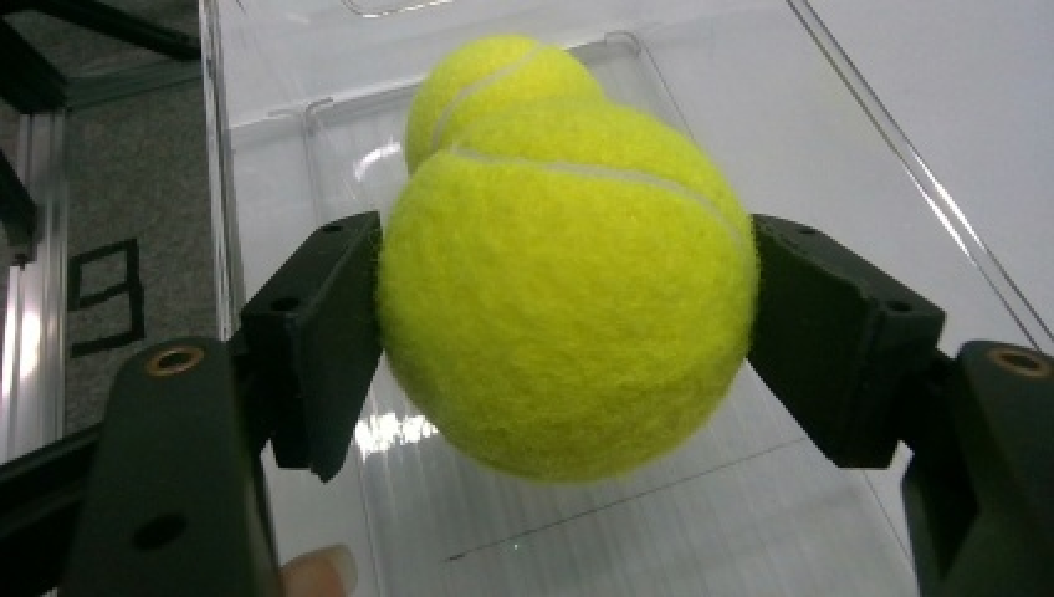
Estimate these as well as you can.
How broad is the fuzzy yellow tennis ball at <565, 292>? Measure in inches. Number only. Answer: 2.6
which one closer to camera, the white table at <945, 85> or the fuzzy yellow tennis ball at <565, 292>? Answer: fuzzy yellow tennis ball
